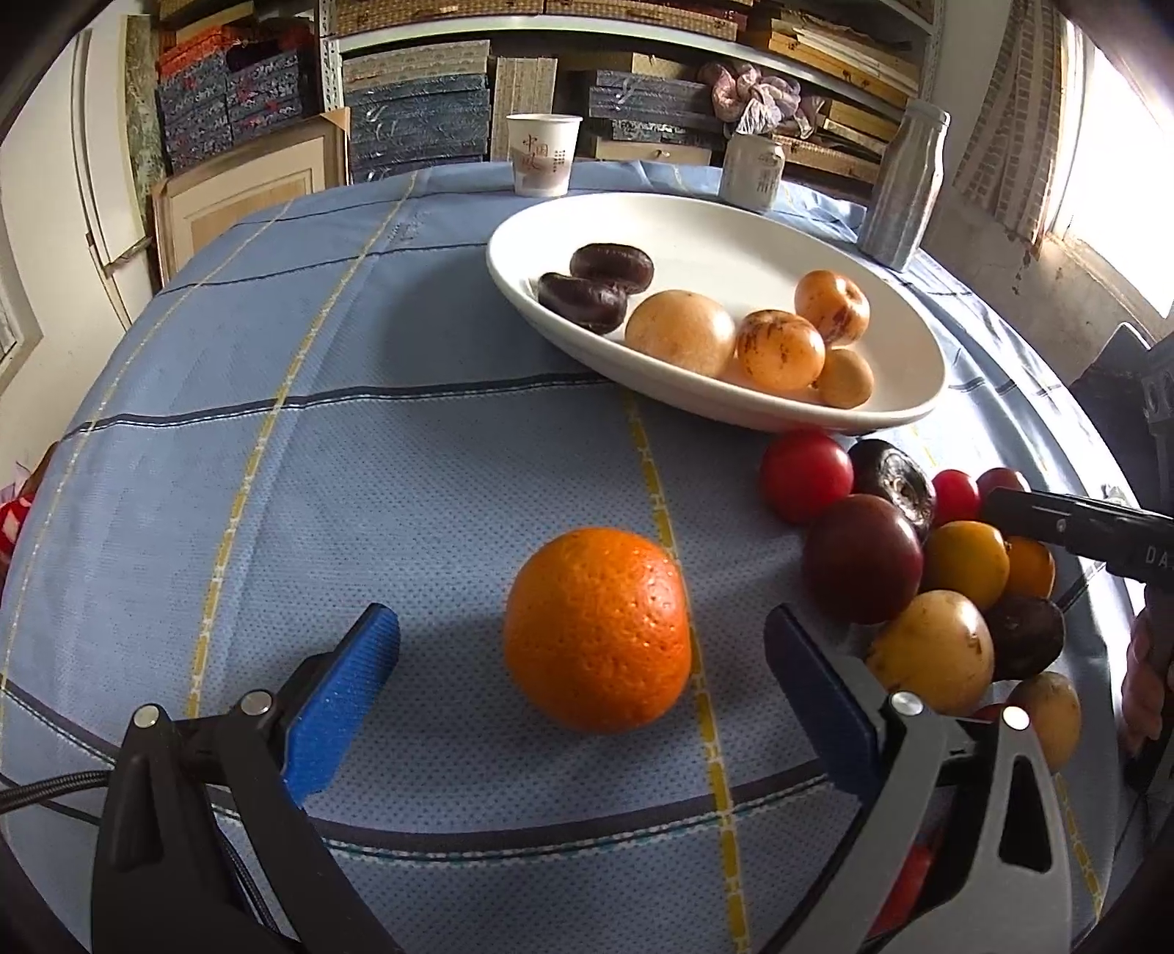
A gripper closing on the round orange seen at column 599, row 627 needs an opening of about four centimetres.
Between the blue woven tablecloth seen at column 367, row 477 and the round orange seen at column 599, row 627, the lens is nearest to the round orange.
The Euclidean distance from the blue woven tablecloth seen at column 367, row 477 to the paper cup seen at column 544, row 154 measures thirty-six centimetres.
